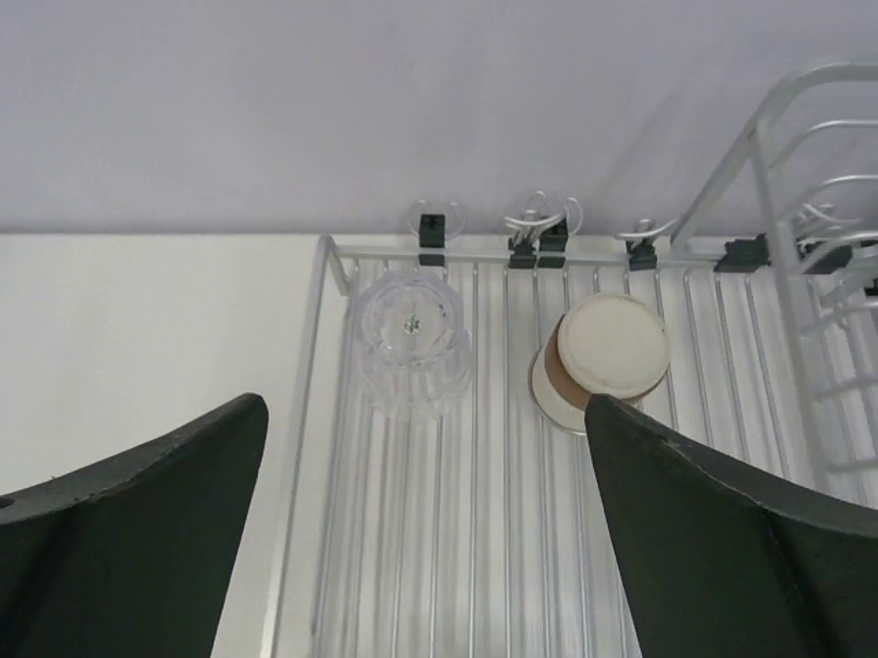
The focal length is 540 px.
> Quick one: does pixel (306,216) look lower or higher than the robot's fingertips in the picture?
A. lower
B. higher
B
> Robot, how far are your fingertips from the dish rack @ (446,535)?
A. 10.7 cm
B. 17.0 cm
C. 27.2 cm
C
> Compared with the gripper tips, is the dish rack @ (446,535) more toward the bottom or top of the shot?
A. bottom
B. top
A
